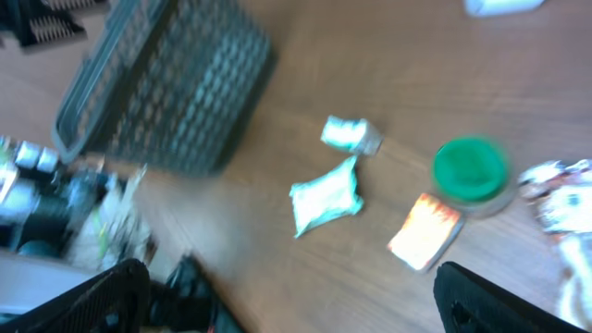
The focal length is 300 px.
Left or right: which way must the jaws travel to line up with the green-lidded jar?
right
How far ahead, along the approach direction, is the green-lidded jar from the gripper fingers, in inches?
7.3
